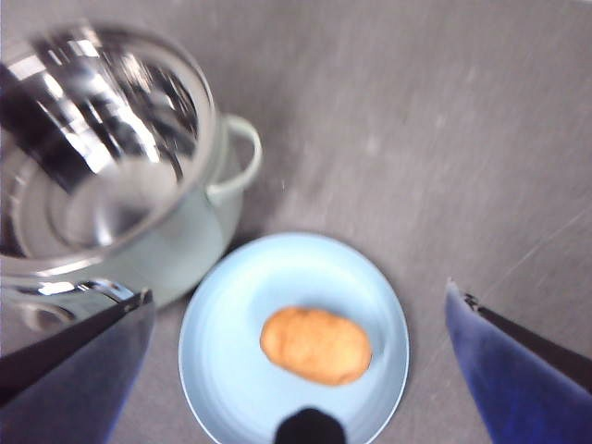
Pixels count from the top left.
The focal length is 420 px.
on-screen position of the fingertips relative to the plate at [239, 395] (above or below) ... Above.
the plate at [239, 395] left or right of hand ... Left.
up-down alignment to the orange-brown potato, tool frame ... 13.9 centimeters down.
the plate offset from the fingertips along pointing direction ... 17.0 centimeters.
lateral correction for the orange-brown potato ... 1.2 centimeters to the right.
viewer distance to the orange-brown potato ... 33.1 centimeters.
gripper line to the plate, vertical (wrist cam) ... 20.2 centimeters down.
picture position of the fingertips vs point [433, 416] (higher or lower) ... Higher.
